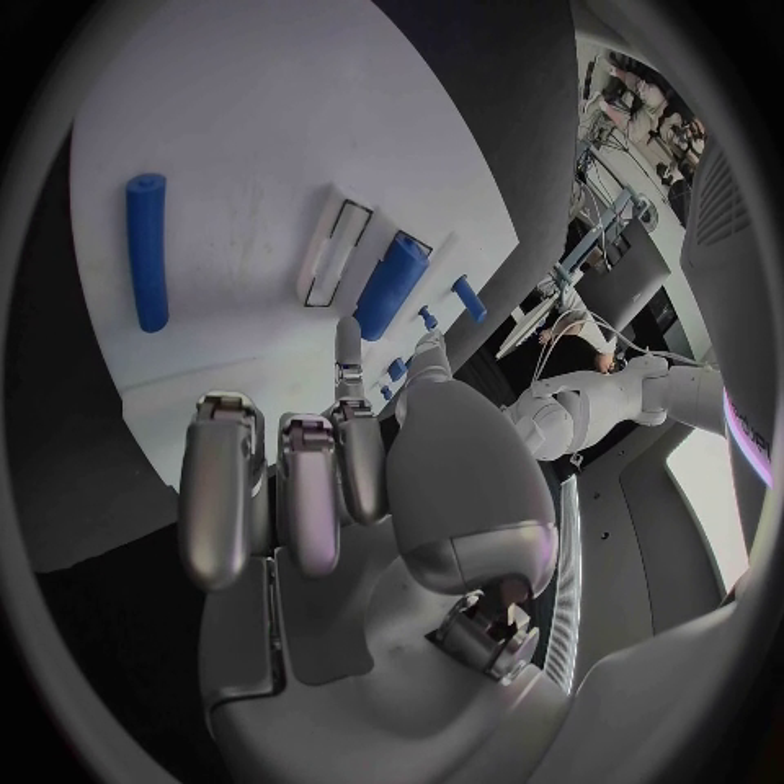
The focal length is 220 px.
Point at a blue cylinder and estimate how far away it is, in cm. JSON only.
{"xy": [404, 262], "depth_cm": 11.6}
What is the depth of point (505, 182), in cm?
14.9
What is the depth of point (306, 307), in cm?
13.7
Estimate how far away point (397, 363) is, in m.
0.288
